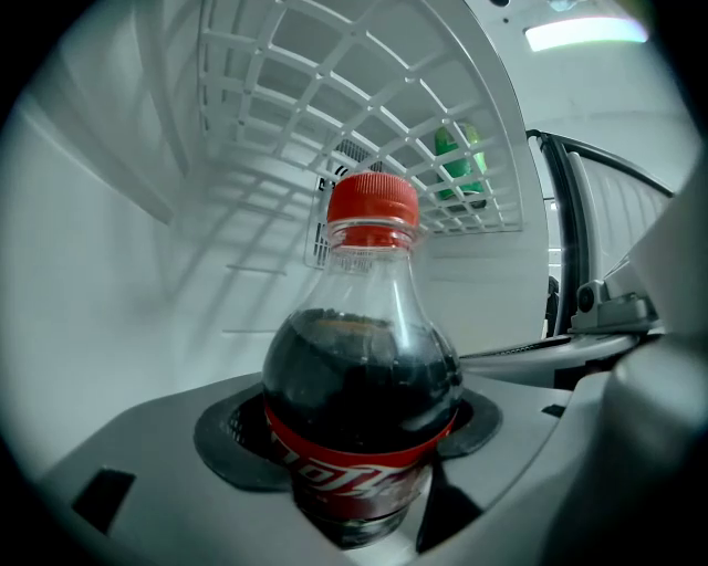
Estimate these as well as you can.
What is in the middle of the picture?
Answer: It is a plastic bottle of dark soda.
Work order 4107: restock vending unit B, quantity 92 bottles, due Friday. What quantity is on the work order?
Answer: The work order lists 92 bottles.
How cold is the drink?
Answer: Can't tell from a photo.
Quick one: depth of the cola bottle @ (361,387)?
Answer: ~7.2 cm
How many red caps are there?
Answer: There is one red cap.
The point at (425,369) and the point at (492,228): which is further from the camera?
Answer: the point at (492,228)
